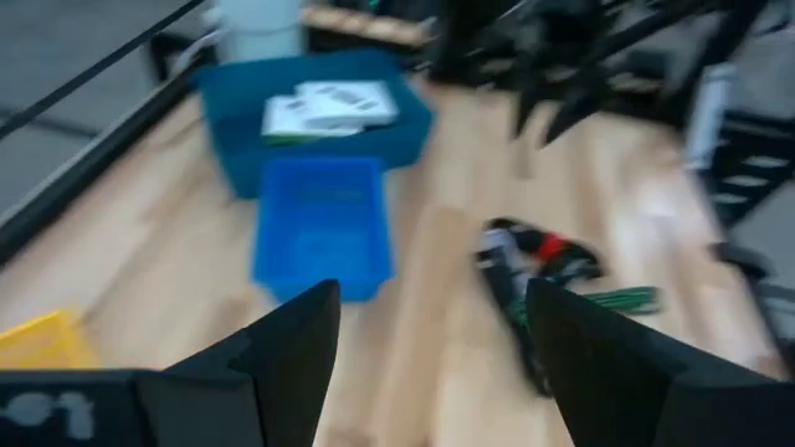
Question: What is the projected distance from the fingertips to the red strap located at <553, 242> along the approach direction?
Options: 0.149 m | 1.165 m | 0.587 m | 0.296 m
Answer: 0.296 m

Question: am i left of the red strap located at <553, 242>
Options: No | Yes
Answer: Yes

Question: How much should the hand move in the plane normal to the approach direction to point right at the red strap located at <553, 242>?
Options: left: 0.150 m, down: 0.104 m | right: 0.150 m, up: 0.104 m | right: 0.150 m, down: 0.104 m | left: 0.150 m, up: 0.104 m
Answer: right: 0.150 m, down: 0.104 m

